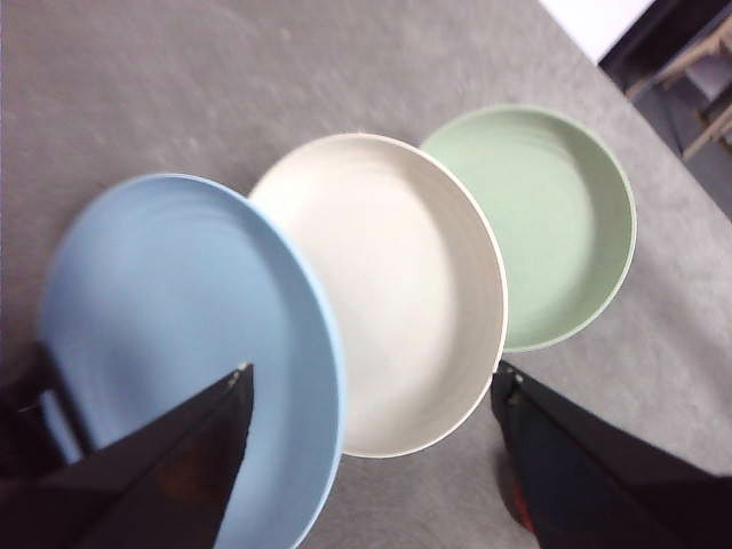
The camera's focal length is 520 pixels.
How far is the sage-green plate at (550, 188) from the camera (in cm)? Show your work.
Real size ≈ 18.2 cm
Edges: (501, 106), (590, 322)
Size in pixels = √((590 - 501)² + (322 - 106)²) = 234 px
Distance = focal length · real size / size in pixels = 520 · 18.2 / 234 = 40.4 cm
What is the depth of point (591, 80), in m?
0.855
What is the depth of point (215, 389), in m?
0.114
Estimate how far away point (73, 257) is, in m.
0.288
